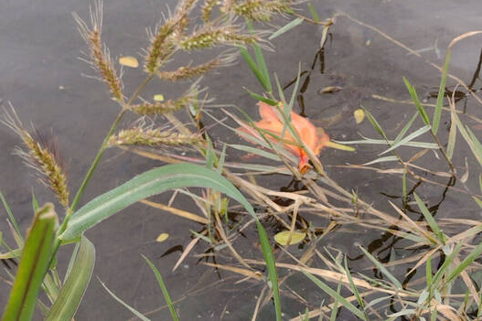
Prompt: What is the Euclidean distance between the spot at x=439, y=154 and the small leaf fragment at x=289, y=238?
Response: 14.7 centimetres.

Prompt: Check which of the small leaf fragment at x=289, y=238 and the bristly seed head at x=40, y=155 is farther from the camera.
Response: The small leaf fragment.

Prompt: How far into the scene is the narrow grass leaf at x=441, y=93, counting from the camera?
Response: 52.8 centimetres.

